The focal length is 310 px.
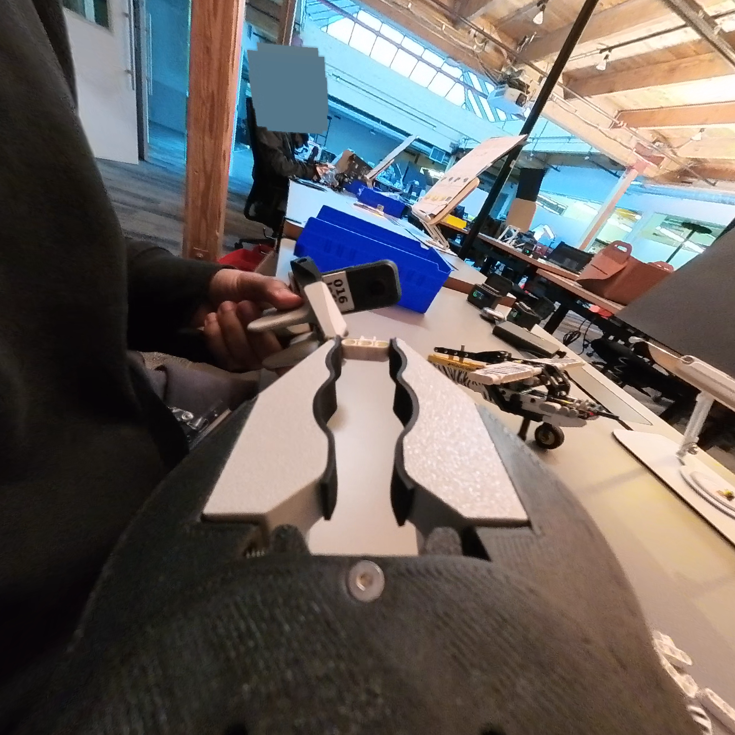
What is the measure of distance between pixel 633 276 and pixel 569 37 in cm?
134.9

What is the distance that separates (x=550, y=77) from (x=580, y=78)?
5.528 meters

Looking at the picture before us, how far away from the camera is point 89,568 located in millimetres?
151

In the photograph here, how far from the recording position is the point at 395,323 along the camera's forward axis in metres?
0.543

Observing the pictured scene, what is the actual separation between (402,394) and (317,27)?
723.3 cm

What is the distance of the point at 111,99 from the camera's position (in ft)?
11.208

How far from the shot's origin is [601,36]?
3.800m

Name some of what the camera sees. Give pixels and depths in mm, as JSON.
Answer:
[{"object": "half-built model plane", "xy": [537, 382], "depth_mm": 315}, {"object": "short white three-hole beam", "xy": [364, 347], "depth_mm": 137}]

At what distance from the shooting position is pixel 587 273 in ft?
6.991

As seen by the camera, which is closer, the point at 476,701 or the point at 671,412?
the point at 476,701

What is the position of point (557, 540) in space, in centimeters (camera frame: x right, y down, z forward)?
(3.6, 3.3, 5.9)

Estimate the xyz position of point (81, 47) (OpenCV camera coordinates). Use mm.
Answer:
(-2811, -3146, 3048)

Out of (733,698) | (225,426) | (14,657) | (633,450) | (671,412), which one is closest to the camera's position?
(225,426)

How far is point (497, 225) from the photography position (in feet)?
13.359

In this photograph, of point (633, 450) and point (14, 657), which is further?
point (633, 450)

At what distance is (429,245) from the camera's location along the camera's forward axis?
1.363 meters

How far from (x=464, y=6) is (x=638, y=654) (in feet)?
22.975

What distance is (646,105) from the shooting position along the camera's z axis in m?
4.903
